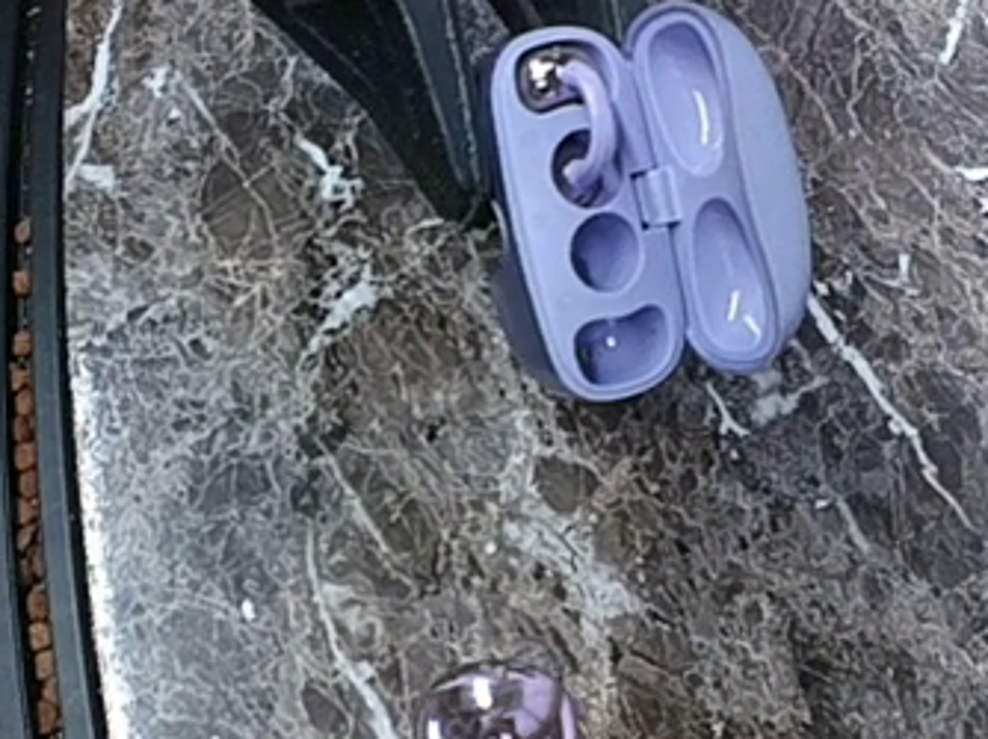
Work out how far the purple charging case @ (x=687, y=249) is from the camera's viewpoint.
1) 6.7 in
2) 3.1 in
1

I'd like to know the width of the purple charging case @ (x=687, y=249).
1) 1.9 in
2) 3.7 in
1

